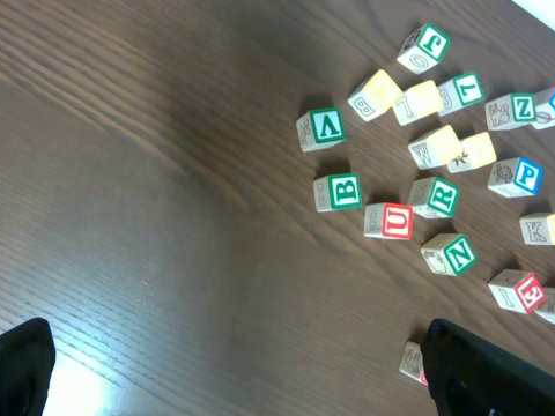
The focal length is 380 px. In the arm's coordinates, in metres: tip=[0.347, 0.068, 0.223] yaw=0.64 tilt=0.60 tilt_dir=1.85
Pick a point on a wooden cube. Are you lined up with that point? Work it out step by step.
Wooden cube: pixel (547, 229)
Spot straight below the gripper: (169, 273)
Offset right in the image ≈ 0.369 m
Offset up in the image ≈ 0.043 m
Image right, in the arm's axes = (cos(yaw), sin(yaw)) = (cos(0.64), sin(0.64)) = (0.802, 0.597)
Image up, in the arm's axes = (-sin(yaw), cos(yaw)) = (-0.597, 0.802)
Move = offset right × image right + offset up × image up = 0.369 × (0.802, 0.597) + 0.043 × (-0.597, 0.802) = (0.270, 0.255) m
New position = tip + move = (0.347, 0.068) + (0.270, 0.255) = (0.617, 0.323) m
Length of the move = √(0.270² + 0.255²) = 0.371 m
Lined up (within 0.02 m)? 0.371 ≥ 0.02, so no
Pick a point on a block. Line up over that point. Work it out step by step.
Block: pixel (372, 99)
Spot straight below the gripper: (169, 273)
Offset right in the image ≈ 0.174 m
Offset up in the image ≈ 0.157 m
Image right, in the arm's axes = (cos(yaw), sin(yaw)) = (cos(0.64), sin(0.64)) = (0.802, 0.597)
Image up, in the arm's axes = (-sin(yaw), cos(yaw)) = (-0.597, 0.802)
Move = offset right × image right + offset up × image up = 0.174 × (0.802, 0.597) + 0.157 × (-0.597, 0.802) = (0.046, 0.230) m
New position = tip + move = (0.347, 0.068) + (0.046, 0.230) = (0.393, 0.298) m
Length of the move = √(0.046² + 0.230²) = 0.235 m
Lined up before the move (within 0.02 m)? 0.235 ≥ 0.02, so no
